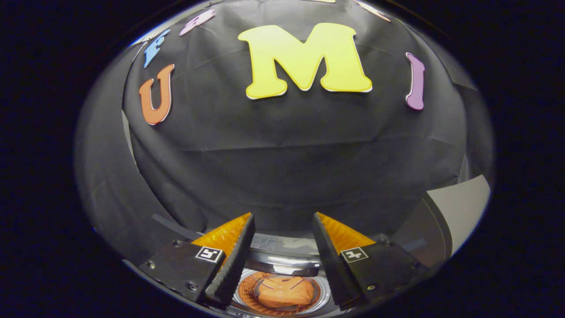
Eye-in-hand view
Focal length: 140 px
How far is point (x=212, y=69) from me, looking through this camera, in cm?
27 cm.
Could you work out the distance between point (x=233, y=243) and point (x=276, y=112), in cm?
32 cm.
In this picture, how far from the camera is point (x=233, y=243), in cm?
9 cm.
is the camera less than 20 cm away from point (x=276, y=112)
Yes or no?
No.
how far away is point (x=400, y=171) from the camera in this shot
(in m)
0.38 m.
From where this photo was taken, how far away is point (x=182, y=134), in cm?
39 cm.
